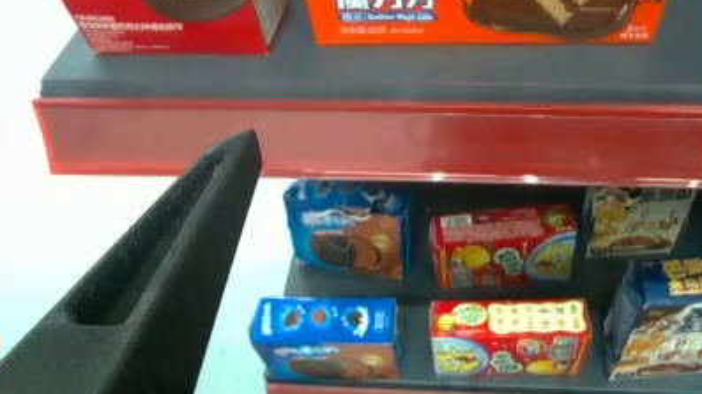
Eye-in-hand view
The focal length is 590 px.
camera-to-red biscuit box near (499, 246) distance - 23.1 inches.
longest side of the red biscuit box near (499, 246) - 5.5 inches.
